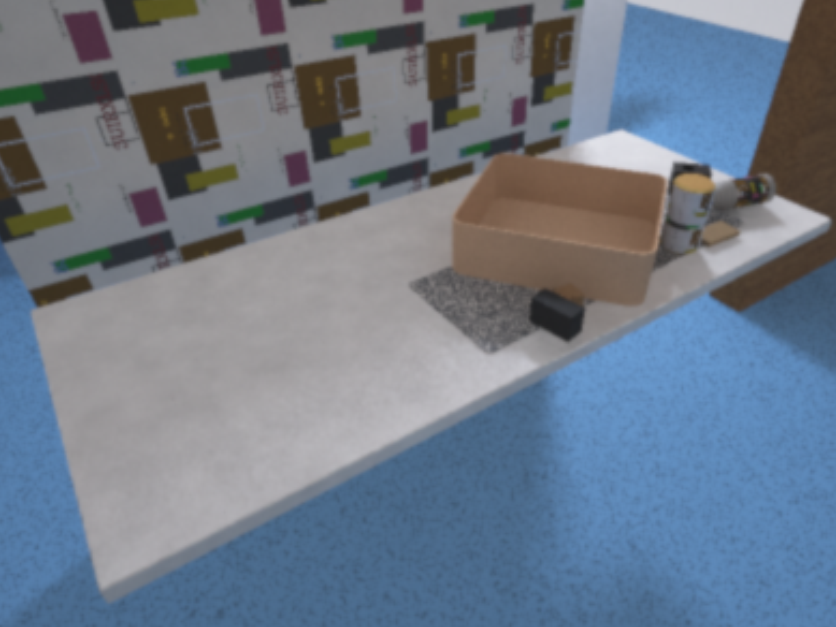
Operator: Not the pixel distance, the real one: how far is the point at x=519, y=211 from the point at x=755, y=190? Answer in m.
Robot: 0.445
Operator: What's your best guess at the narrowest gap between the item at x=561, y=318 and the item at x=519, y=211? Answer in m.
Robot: 0.055
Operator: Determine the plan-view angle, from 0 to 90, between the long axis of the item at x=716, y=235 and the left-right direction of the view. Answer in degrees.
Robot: 28
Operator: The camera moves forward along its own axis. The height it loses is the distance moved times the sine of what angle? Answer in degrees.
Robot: 38
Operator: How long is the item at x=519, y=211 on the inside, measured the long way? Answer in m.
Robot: 0.307
